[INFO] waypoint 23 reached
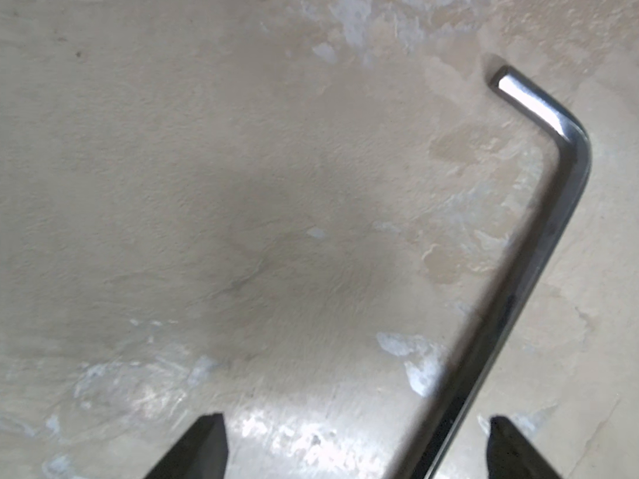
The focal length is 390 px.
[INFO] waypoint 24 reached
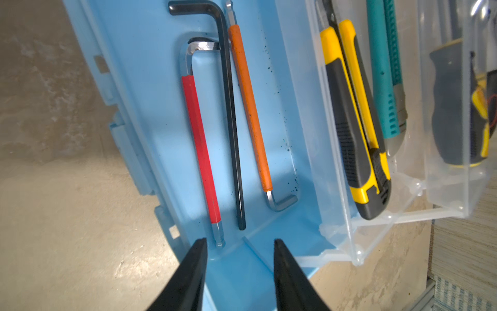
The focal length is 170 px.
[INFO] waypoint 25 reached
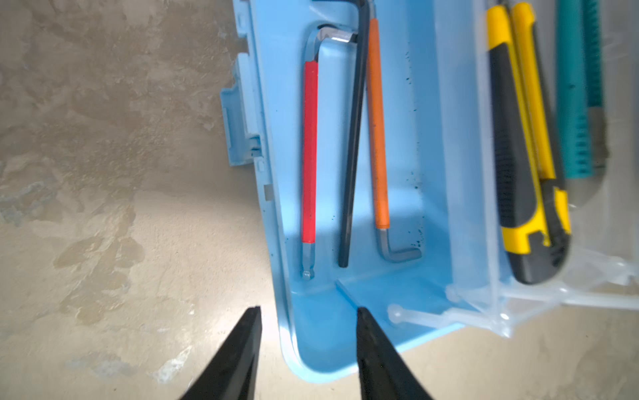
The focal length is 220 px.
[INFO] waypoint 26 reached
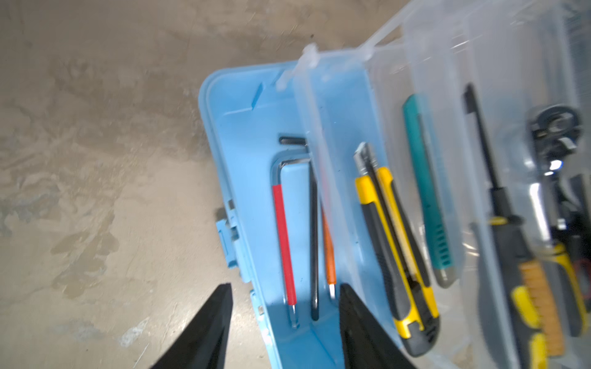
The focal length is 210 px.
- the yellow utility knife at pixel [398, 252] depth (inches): 6.3
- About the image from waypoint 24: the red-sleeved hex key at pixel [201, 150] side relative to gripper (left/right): left
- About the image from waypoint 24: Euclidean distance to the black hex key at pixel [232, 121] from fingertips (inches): 4.3
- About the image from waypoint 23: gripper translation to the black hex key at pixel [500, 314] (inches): 2.0 right, 0.0 up and 1.7 forward
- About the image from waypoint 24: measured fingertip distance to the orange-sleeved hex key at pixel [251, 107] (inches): 4.9
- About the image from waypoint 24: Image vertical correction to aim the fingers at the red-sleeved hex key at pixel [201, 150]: up
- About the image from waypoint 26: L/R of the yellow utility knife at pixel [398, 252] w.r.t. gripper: right
